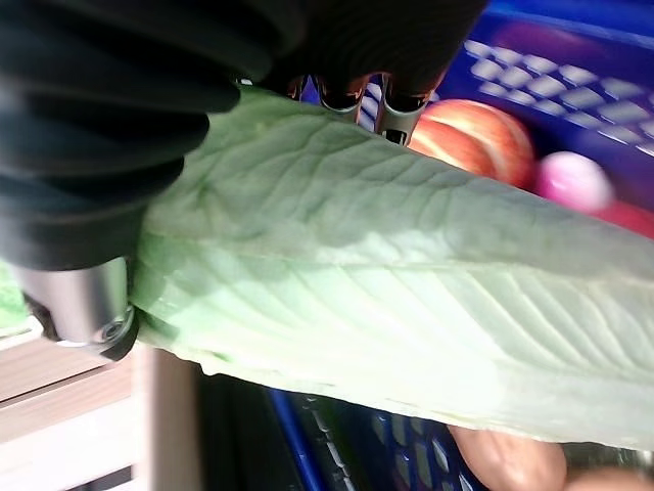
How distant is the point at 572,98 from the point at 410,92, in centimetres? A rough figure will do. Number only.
19
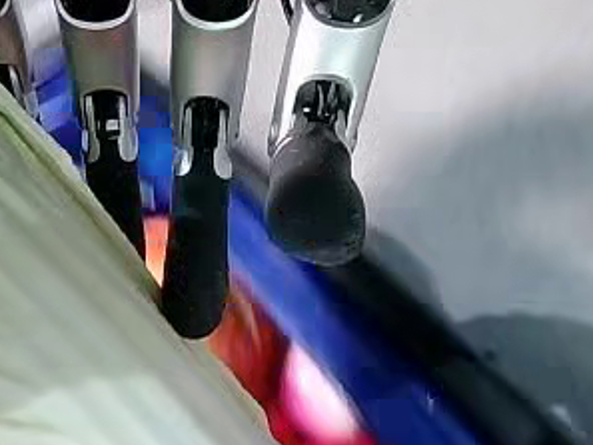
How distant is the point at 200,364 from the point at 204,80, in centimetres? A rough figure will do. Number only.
7
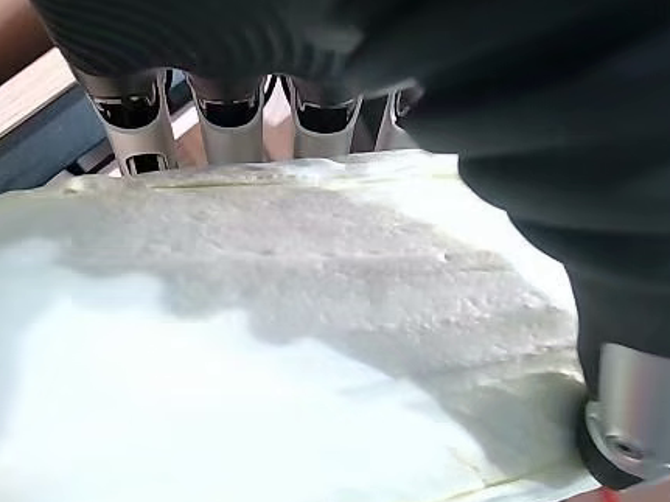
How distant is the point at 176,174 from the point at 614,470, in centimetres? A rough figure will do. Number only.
12
